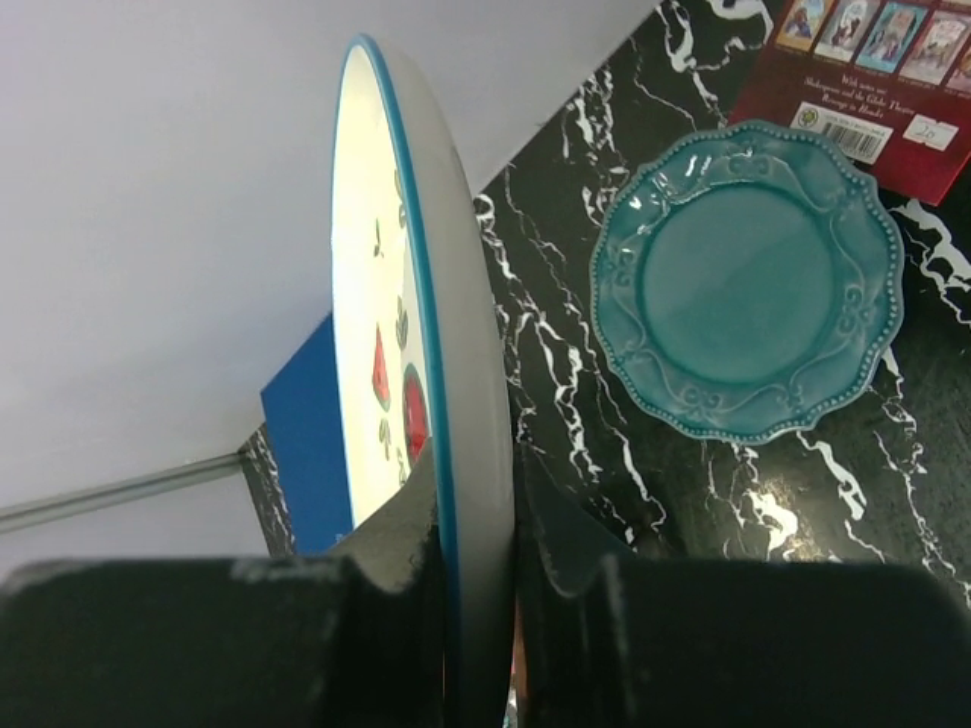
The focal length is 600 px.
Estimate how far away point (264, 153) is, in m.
0.40
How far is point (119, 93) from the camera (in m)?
0.31
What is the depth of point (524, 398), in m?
0.55
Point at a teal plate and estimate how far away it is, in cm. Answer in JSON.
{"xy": [747, 266], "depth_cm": 38.8}
